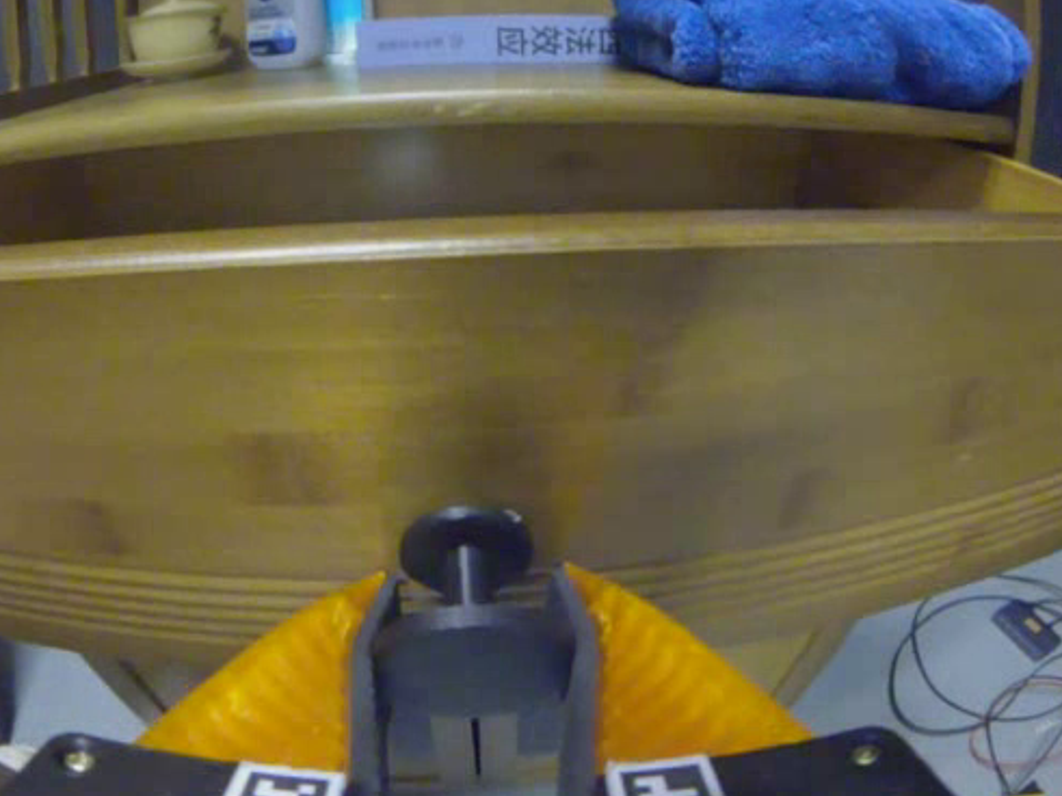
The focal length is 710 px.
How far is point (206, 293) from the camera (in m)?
0.116
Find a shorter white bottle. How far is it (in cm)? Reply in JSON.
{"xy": [286, 27], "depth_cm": 44.5}
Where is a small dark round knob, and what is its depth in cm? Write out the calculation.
Location: (470, 541)
Edges: (401, 555), (533, 555)
Size in pixels = 533 − 401 = 132 px
Physical size ≈ 2.7 cm
Distance from the camera = focal length × physical size ÷ size in pixels = 710 × 2.7 ÷ 132 = 14.5 cm
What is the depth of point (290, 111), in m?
0.235
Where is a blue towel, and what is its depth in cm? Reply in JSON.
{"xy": [835, 27], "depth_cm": 22.8}
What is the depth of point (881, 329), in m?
0.129
